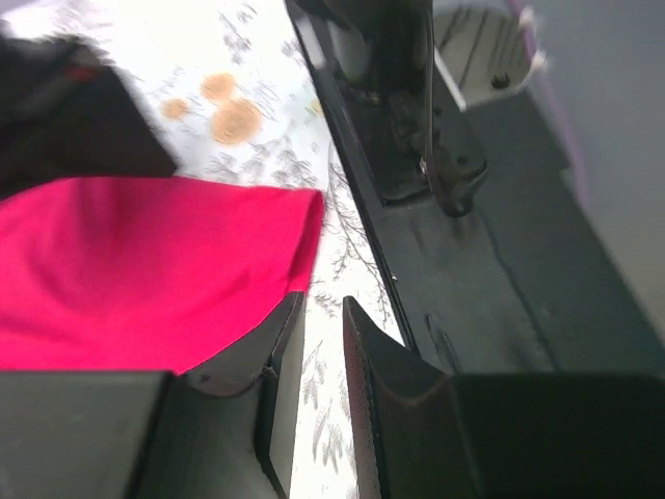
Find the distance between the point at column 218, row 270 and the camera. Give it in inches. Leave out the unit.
10.1

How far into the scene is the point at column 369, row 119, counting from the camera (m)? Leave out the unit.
0.276

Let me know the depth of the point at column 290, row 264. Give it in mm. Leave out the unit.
247

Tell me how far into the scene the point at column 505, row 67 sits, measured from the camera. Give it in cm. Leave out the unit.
27.5

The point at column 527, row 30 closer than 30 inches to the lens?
yes

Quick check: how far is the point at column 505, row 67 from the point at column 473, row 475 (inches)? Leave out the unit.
12.0

